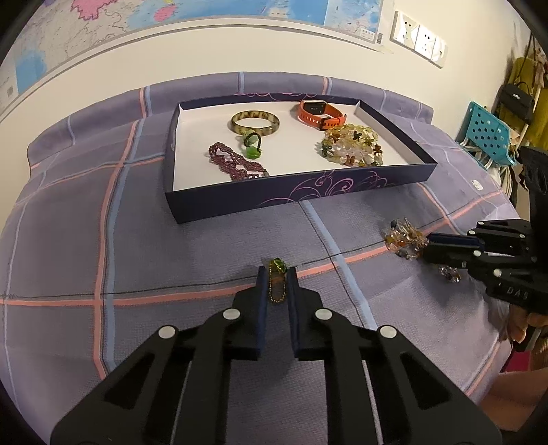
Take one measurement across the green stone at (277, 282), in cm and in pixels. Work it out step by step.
Real size ≈ 2.9 cm
Edge pixels: (277, 257), (278, 303)
Size in the image = √((278 - 277)² + (303 - 257)²) = 46 px
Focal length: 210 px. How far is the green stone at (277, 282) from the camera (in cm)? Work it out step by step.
Distance from the camera = focal length · real size / size in the image = 210 · 2.9 / 46 = 13.2 cm
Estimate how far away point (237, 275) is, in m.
0.127
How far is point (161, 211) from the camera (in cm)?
15.0
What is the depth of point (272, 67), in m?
0.310
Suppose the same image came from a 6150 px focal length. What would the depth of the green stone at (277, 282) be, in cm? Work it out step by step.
Distance from the camera = focal length · real size / size in the image = 6150 · 2.9 / 46 = 387.7 cm
